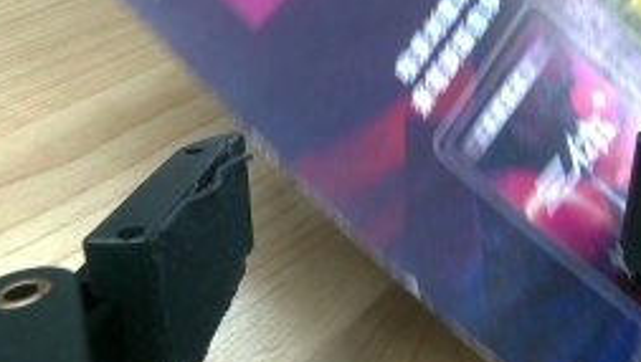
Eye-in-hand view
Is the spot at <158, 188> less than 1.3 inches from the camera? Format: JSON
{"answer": false}
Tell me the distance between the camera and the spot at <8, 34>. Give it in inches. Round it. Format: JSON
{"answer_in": 7}
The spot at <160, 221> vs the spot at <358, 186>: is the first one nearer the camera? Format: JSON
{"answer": true}
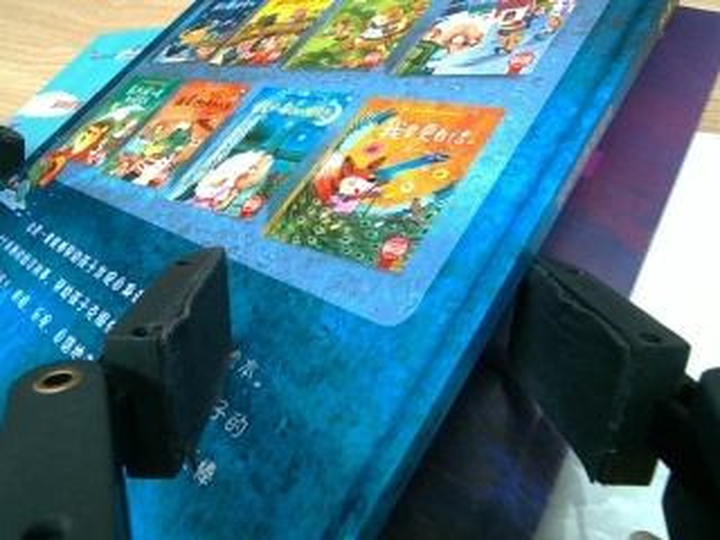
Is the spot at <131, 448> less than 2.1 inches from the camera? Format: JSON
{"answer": false}
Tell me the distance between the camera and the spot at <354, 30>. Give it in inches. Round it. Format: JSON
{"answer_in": 7}
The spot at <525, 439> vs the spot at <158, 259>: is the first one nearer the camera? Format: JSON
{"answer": true}
